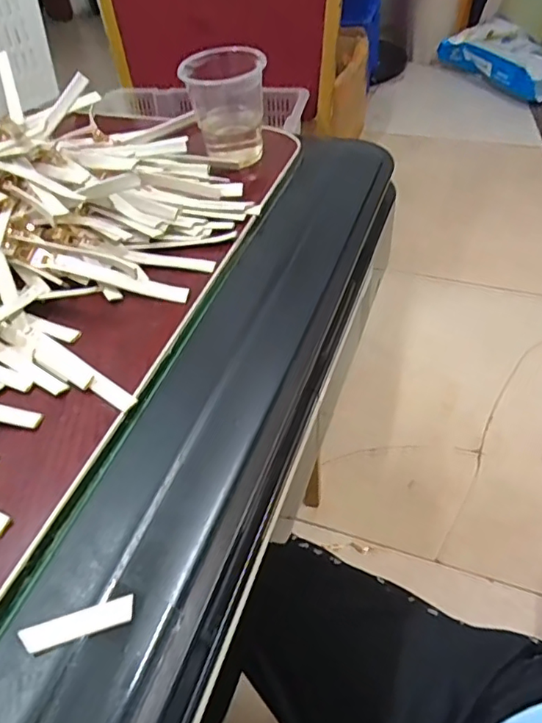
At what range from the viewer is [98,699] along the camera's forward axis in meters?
0.221

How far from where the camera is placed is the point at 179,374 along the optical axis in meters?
0.333

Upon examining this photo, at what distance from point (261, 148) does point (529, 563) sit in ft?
2.919

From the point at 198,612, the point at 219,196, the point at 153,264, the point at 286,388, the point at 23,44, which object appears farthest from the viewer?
the point at 23,44

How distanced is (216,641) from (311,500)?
2.767 ft

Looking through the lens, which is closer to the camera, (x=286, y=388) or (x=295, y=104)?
(x=286, y=388)

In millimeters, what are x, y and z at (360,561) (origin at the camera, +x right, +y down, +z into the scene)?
(163, 362, 1006)

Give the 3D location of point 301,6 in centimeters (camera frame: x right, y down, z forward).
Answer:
(5.1, -59.8, 94.1)

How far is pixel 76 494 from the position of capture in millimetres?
286

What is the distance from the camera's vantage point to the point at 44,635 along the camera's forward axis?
0.757ft

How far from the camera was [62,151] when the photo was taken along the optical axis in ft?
1.333

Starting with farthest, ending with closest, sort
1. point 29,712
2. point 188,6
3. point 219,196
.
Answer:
point 188,6 > point 219,196 > point 29,712

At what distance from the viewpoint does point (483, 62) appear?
2480 mm

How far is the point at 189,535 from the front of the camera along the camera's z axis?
26.6 centimetres

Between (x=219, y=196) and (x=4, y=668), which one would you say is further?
(x=219, y=196)

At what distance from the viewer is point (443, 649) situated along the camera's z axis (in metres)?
0.390

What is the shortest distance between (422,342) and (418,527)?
0.449 metres

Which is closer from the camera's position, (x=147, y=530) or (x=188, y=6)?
(x=147, y=530)

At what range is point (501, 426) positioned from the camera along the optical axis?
3.996 feet

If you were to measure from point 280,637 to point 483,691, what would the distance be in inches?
5.96

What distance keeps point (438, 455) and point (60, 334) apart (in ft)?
3.222

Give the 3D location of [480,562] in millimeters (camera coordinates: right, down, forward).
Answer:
(378, 363, 1005)

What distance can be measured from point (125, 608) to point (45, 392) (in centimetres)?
13.5
